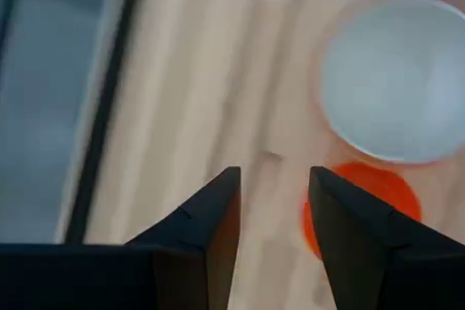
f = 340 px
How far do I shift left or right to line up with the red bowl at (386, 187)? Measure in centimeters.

14 cm right, approximately.

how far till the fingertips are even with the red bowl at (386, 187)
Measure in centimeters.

Around 22 cm forward.

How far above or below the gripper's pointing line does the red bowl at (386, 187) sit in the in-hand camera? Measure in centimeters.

Move 13 cm down.

